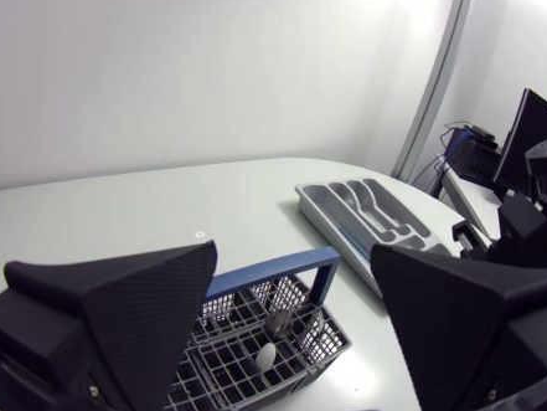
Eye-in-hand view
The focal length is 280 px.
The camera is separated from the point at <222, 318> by 28.9 cm.
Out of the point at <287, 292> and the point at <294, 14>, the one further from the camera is the point at <294, 14>.
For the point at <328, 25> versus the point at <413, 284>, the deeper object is the point at <328, 25>.
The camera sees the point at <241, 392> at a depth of 22.0 cm.
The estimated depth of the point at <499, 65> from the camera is 138.8 cm.
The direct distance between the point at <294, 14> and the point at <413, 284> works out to 77.3 cm.
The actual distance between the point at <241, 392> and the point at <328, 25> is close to 87.3 cm.
